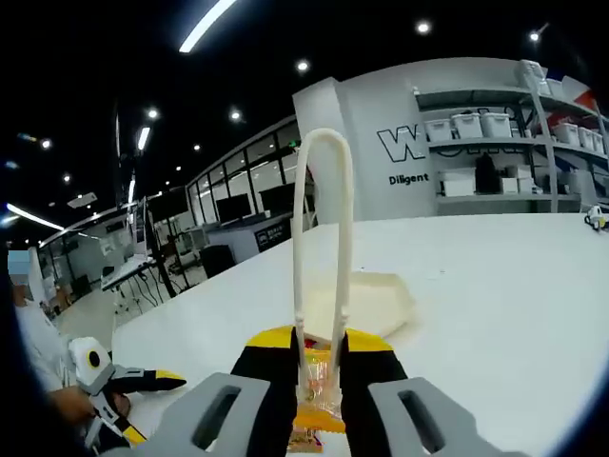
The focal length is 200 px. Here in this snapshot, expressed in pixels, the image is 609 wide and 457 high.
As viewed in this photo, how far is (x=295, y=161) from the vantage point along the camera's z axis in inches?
138.58

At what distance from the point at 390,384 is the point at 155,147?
474.8 cm

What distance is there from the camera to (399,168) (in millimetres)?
2321

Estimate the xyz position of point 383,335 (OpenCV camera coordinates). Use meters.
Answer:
(0.092, 0.135, 0.245)

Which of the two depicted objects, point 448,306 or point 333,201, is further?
point 333,201

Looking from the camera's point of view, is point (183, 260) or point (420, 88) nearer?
point (420, 88)

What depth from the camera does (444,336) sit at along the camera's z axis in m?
0.215

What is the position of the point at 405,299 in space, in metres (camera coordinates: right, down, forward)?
(0.149, 0.102, 0.302)

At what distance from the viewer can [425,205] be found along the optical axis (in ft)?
7.491

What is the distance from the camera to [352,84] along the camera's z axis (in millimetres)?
2201

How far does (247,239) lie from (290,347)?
2324 mm

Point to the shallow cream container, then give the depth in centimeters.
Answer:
(376, 297), 35.1 centimeters

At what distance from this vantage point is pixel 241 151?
411.9 centimetres

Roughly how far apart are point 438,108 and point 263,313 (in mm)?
2651

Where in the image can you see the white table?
(504,286)

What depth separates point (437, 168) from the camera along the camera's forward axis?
2043mm

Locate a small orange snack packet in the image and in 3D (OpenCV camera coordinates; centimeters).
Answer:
(317, 381), at (0.0, 8.8, 10.1)

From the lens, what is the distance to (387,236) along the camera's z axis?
736 mm

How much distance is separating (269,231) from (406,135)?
209.6cm

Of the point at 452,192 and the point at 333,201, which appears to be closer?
the point at 452,192
